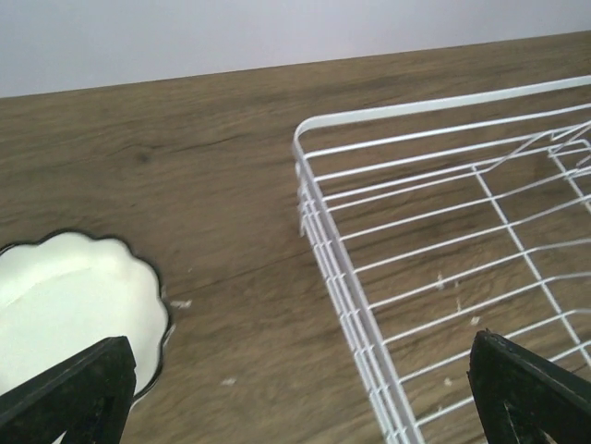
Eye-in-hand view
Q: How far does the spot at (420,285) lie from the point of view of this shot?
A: 33.5 centimetres
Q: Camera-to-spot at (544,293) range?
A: 35.5 centimetres
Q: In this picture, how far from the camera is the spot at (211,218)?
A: 32.4 centimetres
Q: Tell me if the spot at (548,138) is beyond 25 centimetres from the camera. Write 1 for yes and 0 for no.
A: 1
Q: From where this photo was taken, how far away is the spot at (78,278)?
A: 27.2 centimetres
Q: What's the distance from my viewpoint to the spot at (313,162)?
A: 36.9 centimetres
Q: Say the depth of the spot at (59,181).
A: 31.3 centimetres
